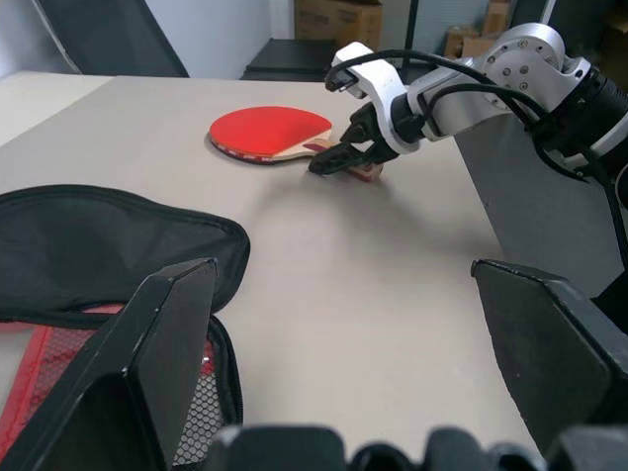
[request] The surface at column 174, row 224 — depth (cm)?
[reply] 35.5
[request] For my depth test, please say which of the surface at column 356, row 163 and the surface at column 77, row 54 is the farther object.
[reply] surface at column 77, row 54
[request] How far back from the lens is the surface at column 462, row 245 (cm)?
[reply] 34.3
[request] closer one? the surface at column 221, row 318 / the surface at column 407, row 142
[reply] surface at column 221, row 318
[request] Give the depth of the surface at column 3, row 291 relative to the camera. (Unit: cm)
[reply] 28.3
